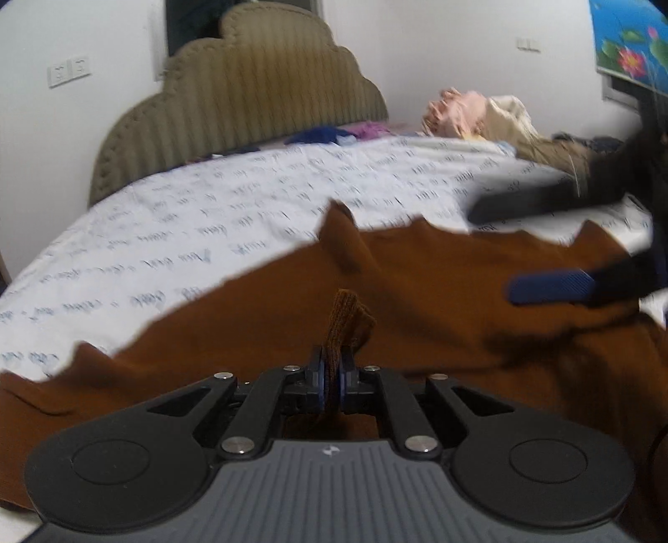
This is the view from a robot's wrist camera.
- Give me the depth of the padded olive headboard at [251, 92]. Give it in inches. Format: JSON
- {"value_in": 49.9}
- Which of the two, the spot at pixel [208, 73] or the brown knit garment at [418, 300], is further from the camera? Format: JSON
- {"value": "spot at pixel [208, 73]"}
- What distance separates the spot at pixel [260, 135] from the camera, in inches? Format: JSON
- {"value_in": 55.3}
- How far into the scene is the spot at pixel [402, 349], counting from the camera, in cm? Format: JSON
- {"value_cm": 18.7}
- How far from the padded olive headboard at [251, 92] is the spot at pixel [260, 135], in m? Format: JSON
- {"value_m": 0.229}
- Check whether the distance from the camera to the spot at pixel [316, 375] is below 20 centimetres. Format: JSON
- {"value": true}
